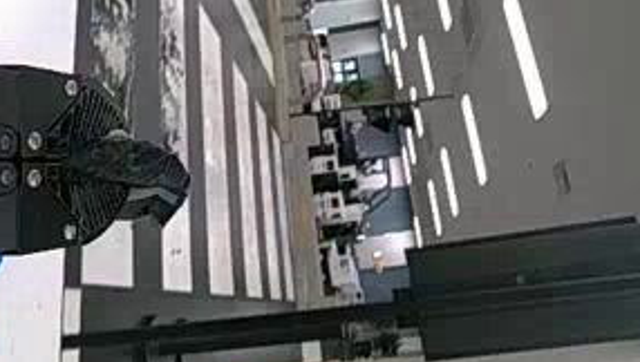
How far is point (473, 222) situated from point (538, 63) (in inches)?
139.78

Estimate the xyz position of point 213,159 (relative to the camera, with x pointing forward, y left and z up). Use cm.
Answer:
(363.2, 80.9, 16.2)

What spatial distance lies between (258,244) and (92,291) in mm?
2910

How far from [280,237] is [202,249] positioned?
2869 millimetres

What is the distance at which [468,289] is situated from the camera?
1.459 meters

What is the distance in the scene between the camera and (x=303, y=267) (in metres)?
7.111

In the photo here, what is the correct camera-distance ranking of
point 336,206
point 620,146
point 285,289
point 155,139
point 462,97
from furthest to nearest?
point 336,206, point 462,97, point 285,289, point 620,146, point 155,139

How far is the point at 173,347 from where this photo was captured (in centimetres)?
226.0

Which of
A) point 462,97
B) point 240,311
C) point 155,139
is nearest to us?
point 155,139

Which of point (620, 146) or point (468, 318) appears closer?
point (468, 318)

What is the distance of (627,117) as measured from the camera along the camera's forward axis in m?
3.124

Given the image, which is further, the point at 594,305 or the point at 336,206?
the point at 336,206

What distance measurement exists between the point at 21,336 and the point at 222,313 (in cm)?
313.3

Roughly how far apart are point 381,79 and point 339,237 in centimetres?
334.8

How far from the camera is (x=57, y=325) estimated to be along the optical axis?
44.9cm

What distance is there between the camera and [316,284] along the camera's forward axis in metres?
7.370

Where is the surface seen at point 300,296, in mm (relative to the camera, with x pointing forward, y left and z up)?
(6867, 281, -1604)

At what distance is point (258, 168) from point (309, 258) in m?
2.628

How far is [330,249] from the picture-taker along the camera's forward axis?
31.285 ft

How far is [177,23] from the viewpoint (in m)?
3.180

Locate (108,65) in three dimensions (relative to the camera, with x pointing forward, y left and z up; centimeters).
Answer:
(213.6, 97.2, 52.9)

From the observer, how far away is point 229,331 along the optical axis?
4.851ft
